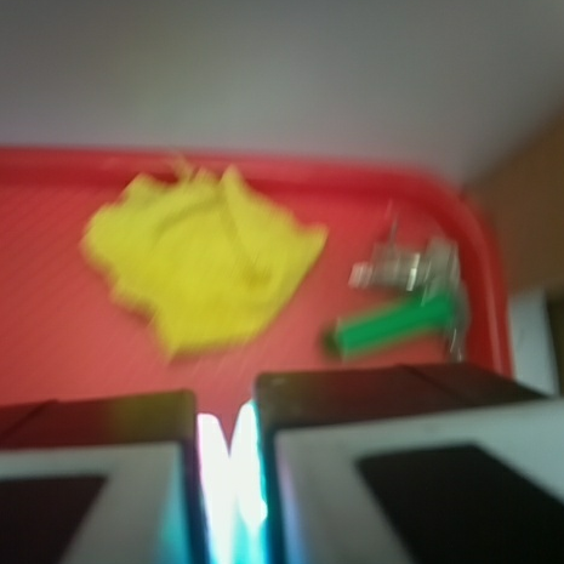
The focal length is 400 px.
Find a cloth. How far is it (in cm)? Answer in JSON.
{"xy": [204, 255], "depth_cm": 24.5}
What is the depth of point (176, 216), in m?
0.247
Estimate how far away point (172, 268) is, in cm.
24.1
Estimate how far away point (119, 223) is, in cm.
24.3
